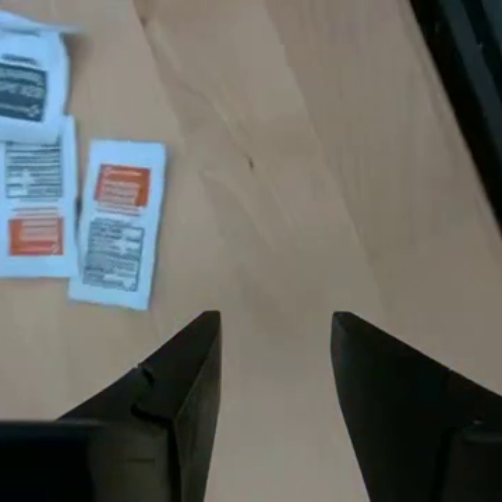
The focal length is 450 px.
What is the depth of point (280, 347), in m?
0.154
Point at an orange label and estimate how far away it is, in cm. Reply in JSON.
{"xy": [36, 232], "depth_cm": 16.3}
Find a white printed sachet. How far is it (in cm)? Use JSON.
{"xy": [126, 166], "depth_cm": 16.0}
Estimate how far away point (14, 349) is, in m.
0.165
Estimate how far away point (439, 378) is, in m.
0.071
